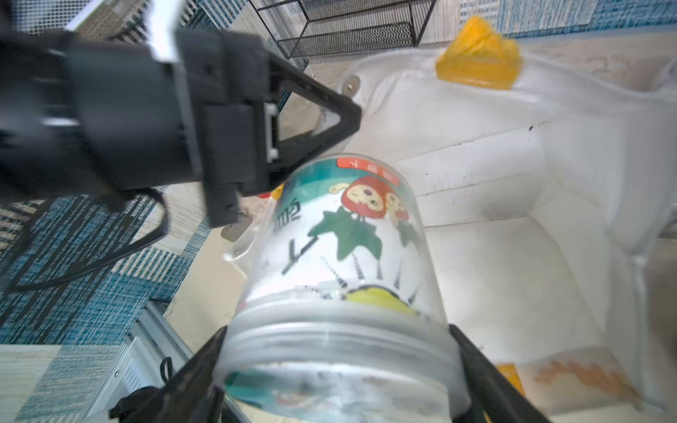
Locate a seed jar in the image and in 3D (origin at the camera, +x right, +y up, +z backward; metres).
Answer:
[344,249], at (0.004, -0.013, -0.086)

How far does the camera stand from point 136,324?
1.857 feet

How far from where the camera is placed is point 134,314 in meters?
0.56

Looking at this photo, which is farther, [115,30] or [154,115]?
[115,30]

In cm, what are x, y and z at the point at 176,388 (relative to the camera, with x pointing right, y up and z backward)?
(-4.4, -4.6, -6.5)

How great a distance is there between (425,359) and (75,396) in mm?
819

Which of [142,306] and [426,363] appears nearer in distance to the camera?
[426,363]

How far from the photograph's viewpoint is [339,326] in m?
0.07

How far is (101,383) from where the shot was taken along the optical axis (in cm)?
54.6

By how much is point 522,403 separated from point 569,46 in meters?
0.55

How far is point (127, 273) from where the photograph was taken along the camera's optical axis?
1.746 ft

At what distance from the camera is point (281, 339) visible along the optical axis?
67 mm

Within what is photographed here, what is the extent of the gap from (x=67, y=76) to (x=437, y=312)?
5.91 inches

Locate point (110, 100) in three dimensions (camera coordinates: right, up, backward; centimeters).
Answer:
(-8.3, 3.8, -8.8)

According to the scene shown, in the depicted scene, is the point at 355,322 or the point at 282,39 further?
the point at 282,39

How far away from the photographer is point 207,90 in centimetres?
9.5

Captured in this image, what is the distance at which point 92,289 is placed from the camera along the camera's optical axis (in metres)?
0.49

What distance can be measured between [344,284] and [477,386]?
48mm
